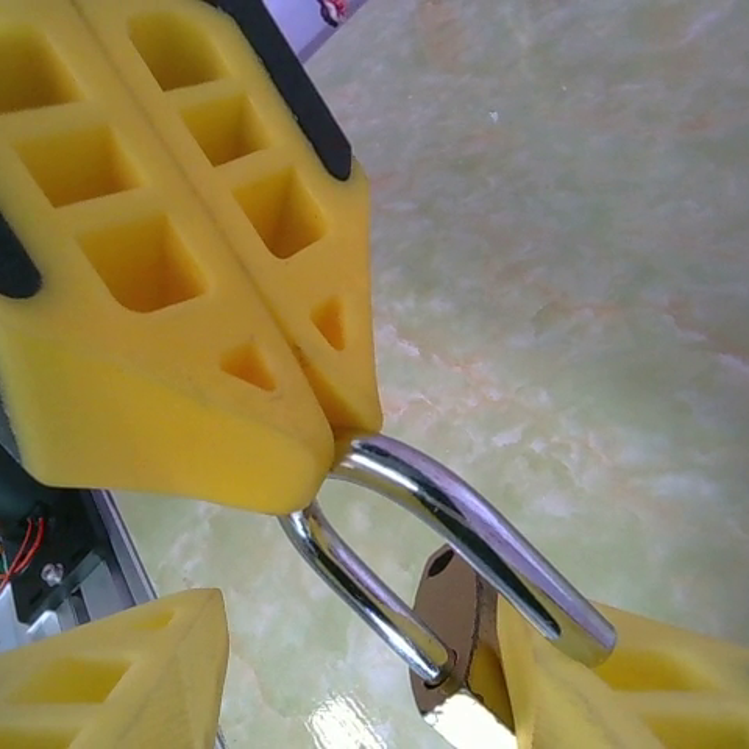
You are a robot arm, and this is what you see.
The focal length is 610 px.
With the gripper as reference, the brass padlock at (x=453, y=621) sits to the right.
